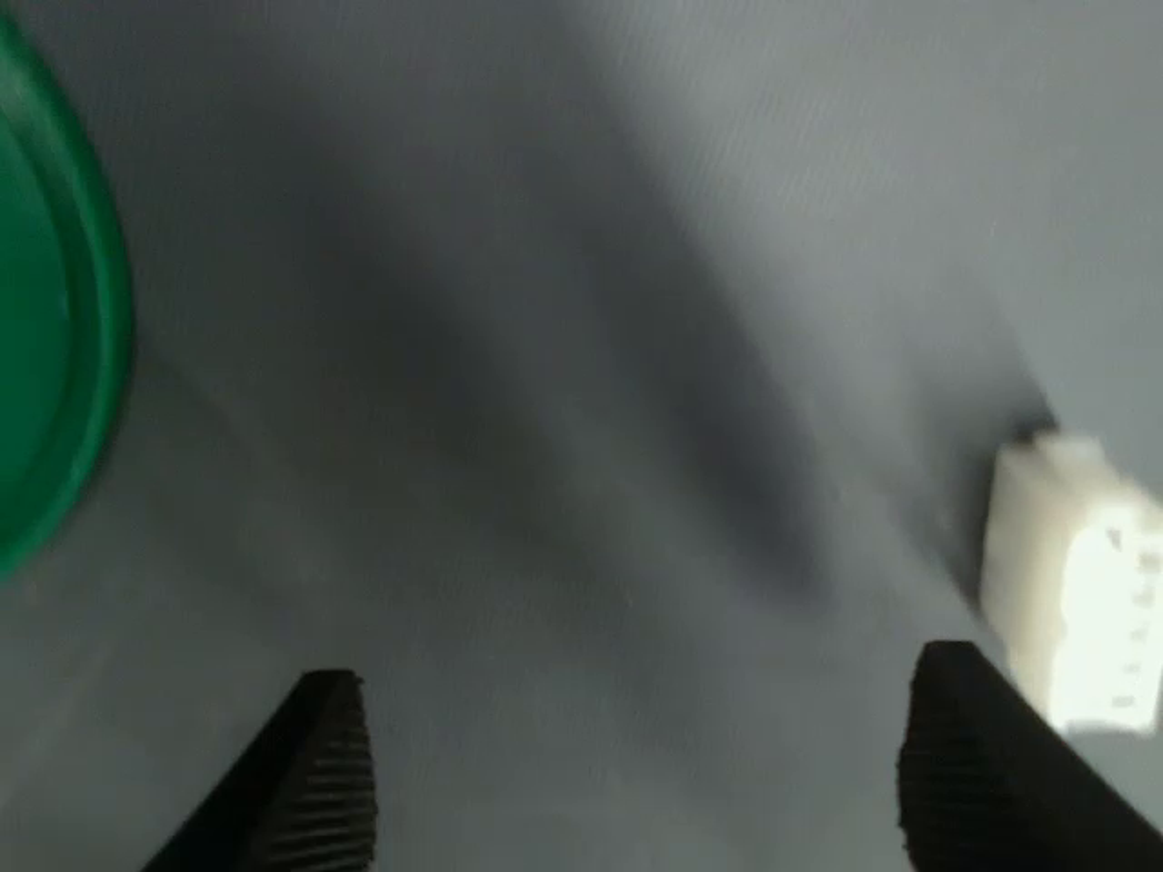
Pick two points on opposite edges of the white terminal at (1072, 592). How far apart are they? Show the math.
Physical size ≈ 3.4 cm
Opposite edges: (1072, 436), (1072, 731)
Apparent size = 731 − 436 = 295 px
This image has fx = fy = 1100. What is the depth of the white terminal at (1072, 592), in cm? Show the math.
Depth = focal length × physical size ÷ apparent size = 1100 × 3.4 ÷ 295 = 12.7 cm
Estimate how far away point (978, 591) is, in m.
0.144
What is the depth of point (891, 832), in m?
0.157
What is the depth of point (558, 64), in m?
0.119
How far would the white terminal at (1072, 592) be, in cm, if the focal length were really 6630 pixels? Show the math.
Depth = focal length × physical size ÷ apparent size = 6630 × 3.4 ÷ 295 = 76.4 cm
